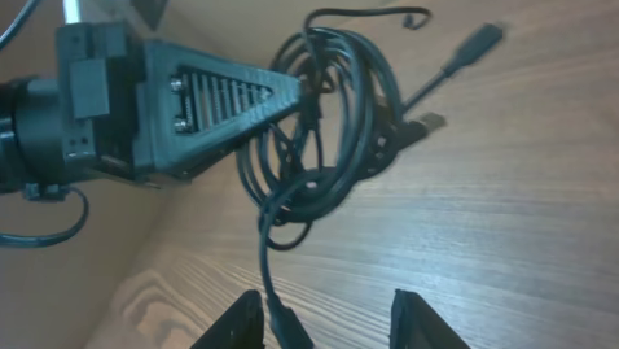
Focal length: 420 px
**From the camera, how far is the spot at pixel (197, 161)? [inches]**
Estimated at 8.5in.

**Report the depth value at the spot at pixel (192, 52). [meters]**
Close to 0.212m.

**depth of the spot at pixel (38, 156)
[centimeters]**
Somewhere near 20.3cm.

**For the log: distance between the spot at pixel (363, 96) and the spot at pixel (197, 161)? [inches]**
Somewhere around 3.6in.

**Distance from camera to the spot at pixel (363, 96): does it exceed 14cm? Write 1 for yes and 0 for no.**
1

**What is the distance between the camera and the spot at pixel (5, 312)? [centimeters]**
82.7cm from the camera.

